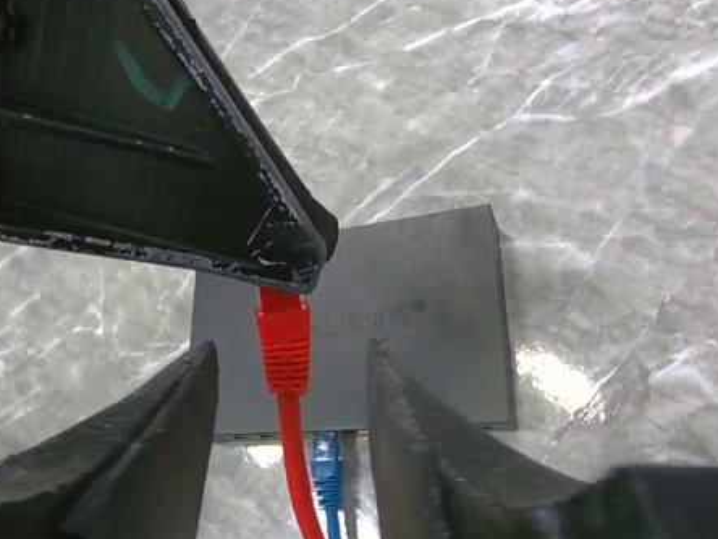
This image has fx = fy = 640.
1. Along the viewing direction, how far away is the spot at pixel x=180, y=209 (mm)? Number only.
135
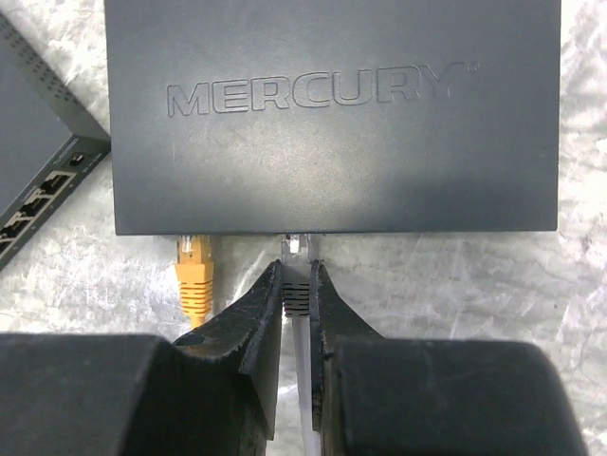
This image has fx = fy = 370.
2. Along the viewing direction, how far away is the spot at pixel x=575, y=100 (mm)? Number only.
138
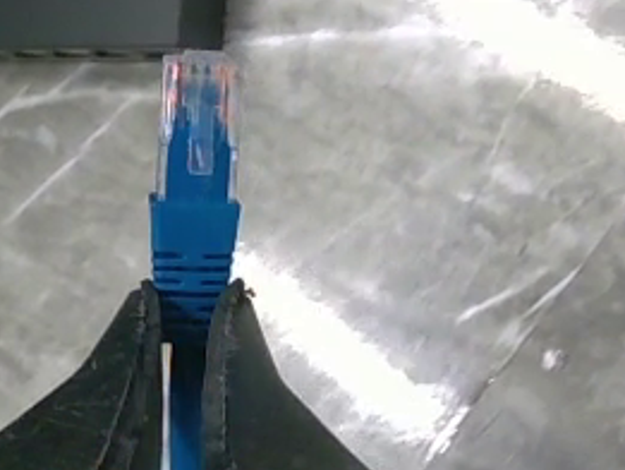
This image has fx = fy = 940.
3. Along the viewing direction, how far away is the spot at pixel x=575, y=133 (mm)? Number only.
224
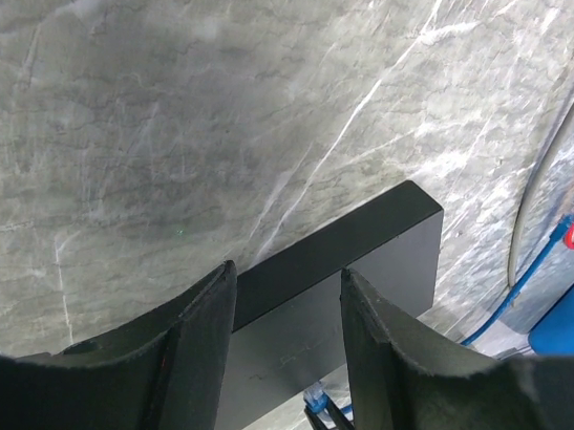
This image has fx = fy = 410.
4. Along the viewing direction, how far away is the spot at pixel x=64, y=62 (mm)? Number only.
107
